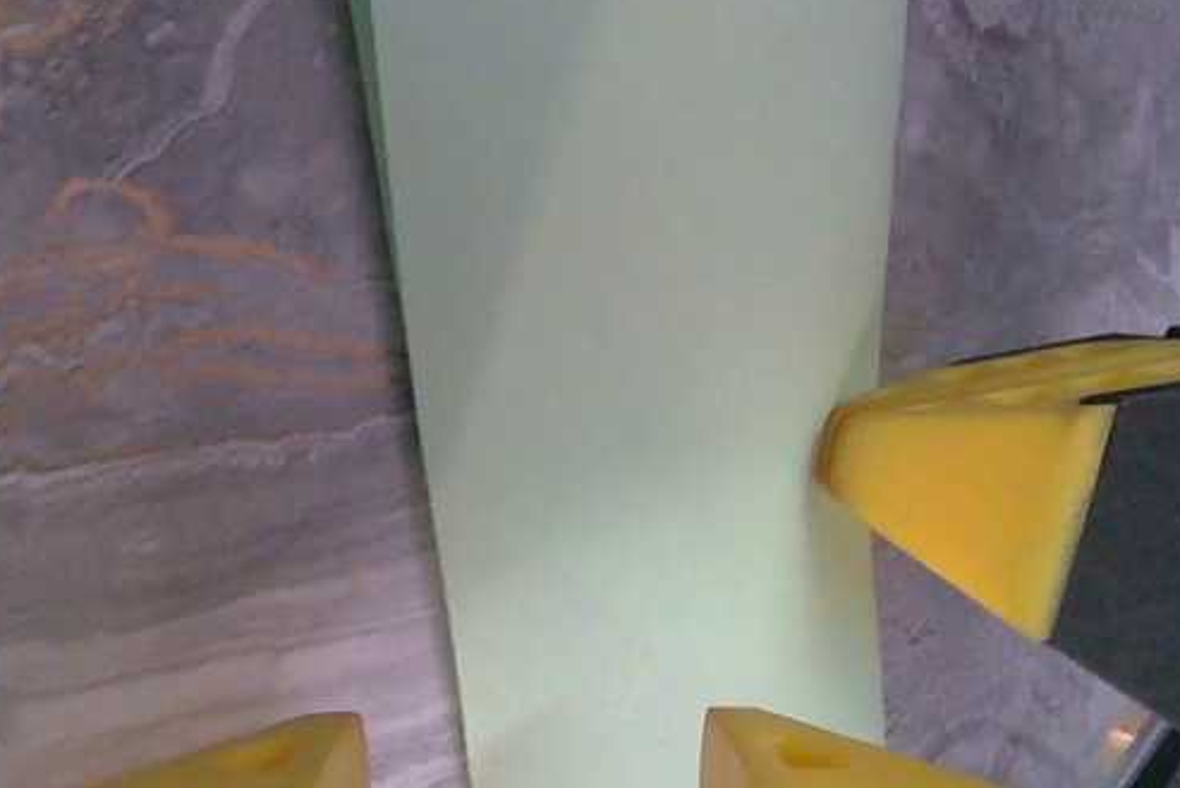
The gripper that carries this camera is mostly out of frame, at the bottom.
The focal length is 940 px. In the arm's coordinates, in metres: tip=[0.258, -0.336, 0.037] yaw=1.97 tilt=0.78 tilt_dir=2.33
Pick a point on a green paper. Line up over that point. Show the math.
Green paper: pixel (635, 53)
Where the gripper would land: (401, 684)
Gap right in the image ≈ 0.036 m
Gap up in the image ≈ 0.073 m
Image right, in the arm's axes = (cos(yaw), sin(yaw)) = (cos(1.97), sin(1.97)) = (-0.389, 0.921)
Image up, in the arm's axes = (-sin(yaw), cos(yaw)) = (-0.921, -0.389)
Move = gap right · image right + gap up · image up = 0.036 · (-0.389, 0.921) + 0.073 · (-0.921, -0.389) = (-0.081, 0.005) m
Goal = tip + move = (0.258, -0.336) + (-0.081, 0.005) = (0.177, -0.331) m
Length of the move = √((-0.081)² + 0.005²) = 0.081 m
Already lined up (within 0.02 m)? 0.081 ≥ 0.02, so no
